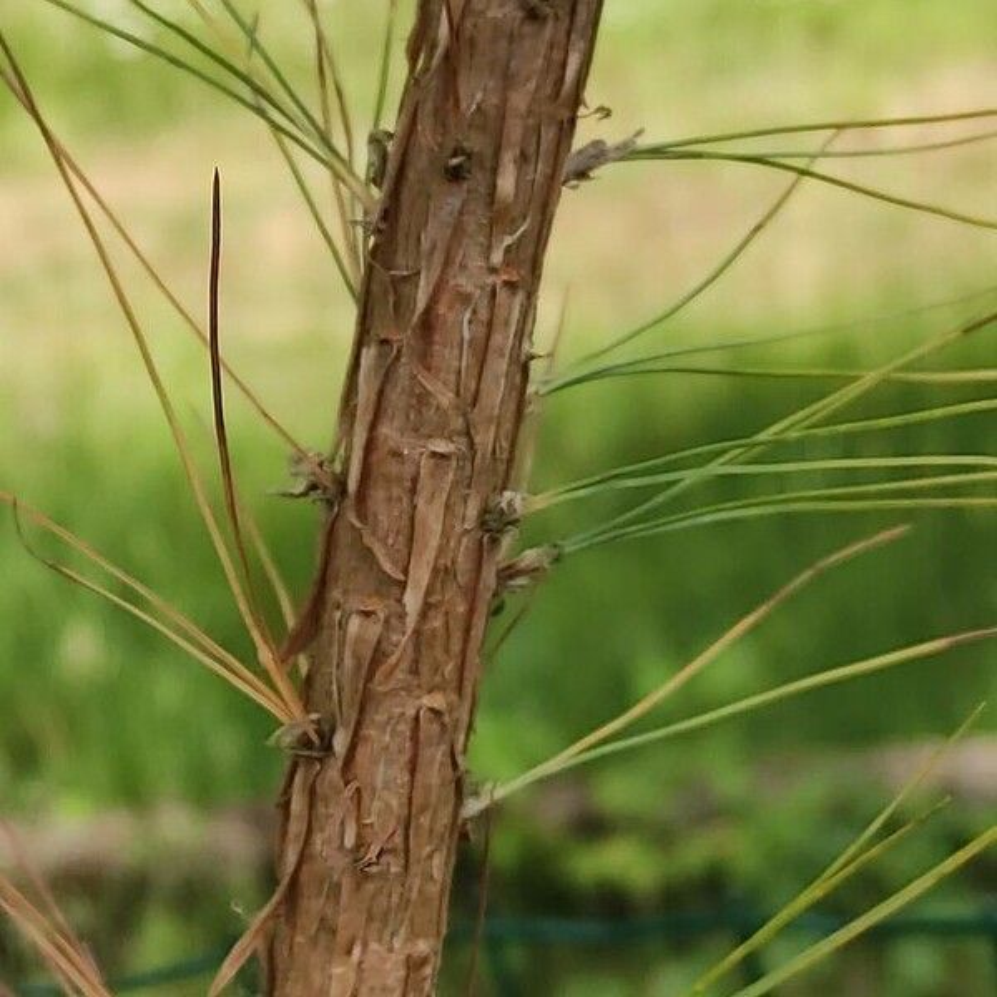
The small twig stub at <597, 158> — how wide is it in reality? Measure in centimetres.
0.4 centimeters
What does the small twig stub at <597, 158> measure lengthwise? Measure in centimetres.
1.4 centimeters
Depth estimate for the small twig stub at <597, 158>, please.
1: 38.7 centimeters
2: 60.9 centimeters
1
